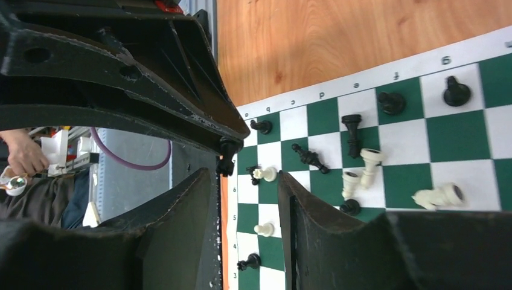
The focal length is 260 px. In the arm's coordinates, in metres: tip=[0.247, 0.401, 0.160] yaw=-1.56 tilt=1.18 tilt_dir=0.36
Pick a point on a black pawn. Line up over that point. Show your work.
Black pawn: at (457, 93)
Where the gripper would land: (339, 181)
Gap right in the image ≈ 0.102 m
Gap up in the image ≈ 0.062 m
Image right, in the arm's axes = (cos(yaw), sin(yaw)) = (cos(-1.56), sin(-1.56)) = (0.011, -1.000)
Image up, in the arm's axes = (-sin(yaw), cos(yaw)) = (1.000, 0.011)
Move = gap right × image right + gap up × image up = 0.102 × (0.011, -1.000) + 0.062 × (1.000, 0.011) = (0.063, -0.101) m
New position = tip + move = (0.247, 0.401) + (0.063, -0.101) = (0.310, 0.300) m
Length of the move = √(0.063² + (-0.101)²) = 0.119 m
Lined up already (within 0.02 m)? 0.119 ≥ 0.02, so no
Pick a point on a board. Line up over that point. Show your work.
Board: at (443, 142)
Where the gripper would land: (339, 181)
Gap right in the image ≈ 0.088 m
Gap up in the image ≈ 0.028 m
Image right, in the arm's axes = (cos(yaw), sin(yaw)) = (cos(-1.56), sin(-1.56)) = (0.011, -1.000)
Image up, in the arm's axes = (-sin(yaw), cos(yaw)) = (1.000, 0.011)
Move = gap right × image right + gap up × image up = 0.088 × (0.011, -1.000) + 0.028 × (1.000, 0.011) = (0.029, -0.088) m
New position = tip + move = (0.247, 0.401) + (0.029, -0.088) = (0.276, 0.313) m
Length of the move = √(0.029² + (-0.088)²) = 0.093 m
Lined up already (within 0.02 m)? 0.093 ≥ 0.02, so no
